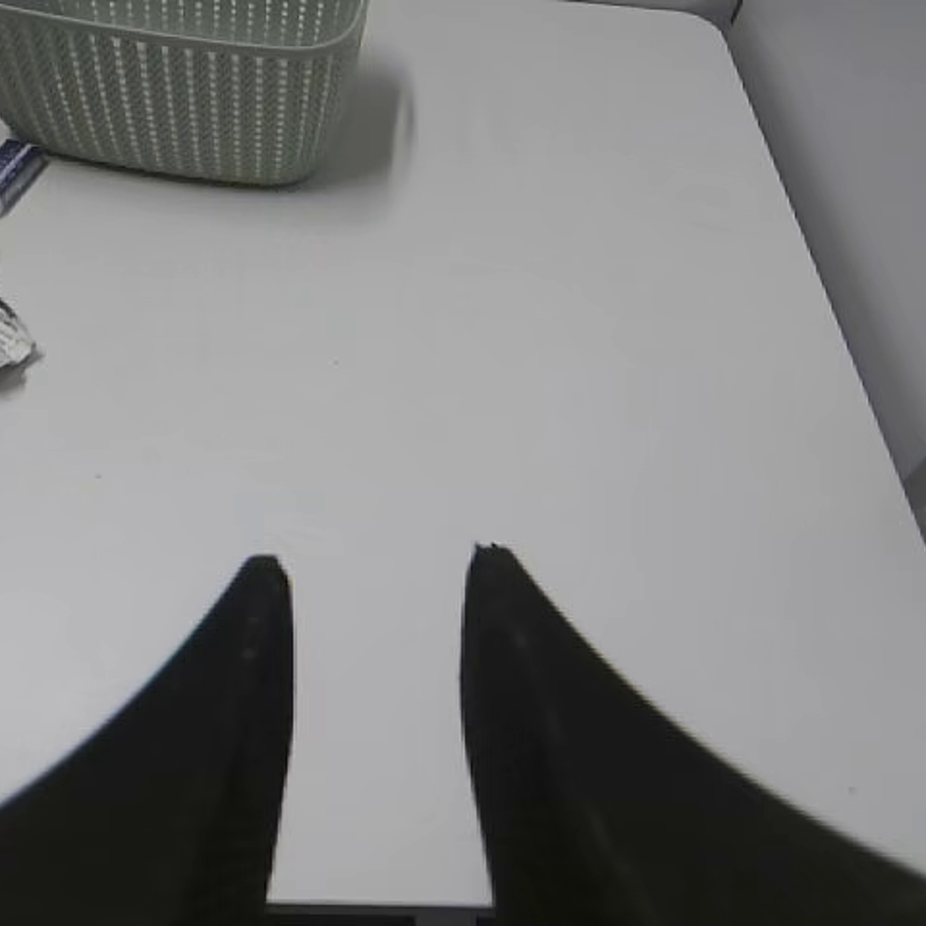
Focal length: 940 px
Prompt: Sorting detections by x descending, would the basket near (226, 91) come after or before an object sitting exactly at the image centre?
Response: after

Prompt: If this photo were mirrored side-to-side, on which side of centre would the eraser near (16, 163) be: right or left?
Response: right

Prompt: Hit the basket near (226, 91) sideways toward the nearest side edge of the frame. Which way is that, left or right?
Response: left

